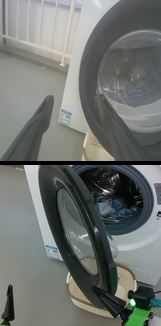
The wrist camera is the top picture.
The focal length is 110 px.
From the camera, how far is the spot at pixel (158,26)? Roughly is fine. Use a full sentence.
The camera sees the spot at pixel (158,26) at a depth of 36 cm.
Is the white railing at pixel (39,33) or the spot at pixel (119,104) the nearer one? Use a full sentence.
Between the white railing at pixel (39,33) and the spot at pixel (119,104), the one more in the foreground is the spot at pixel (119,104).
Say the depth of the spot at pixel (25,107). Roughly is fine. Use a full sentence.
Along the camera's viewing axis, the spot at pixel (25,107) is 76 cm out.
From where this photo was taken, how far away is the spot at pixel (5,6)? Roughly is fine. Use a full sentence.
The range from the camera to the spot at pixel (5,6) is 120 cm.
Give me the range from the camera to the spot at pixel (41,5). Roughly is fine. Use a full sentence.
Seen from the camera, the spot at pixel (41,5) lies at a depth of 111 cm.
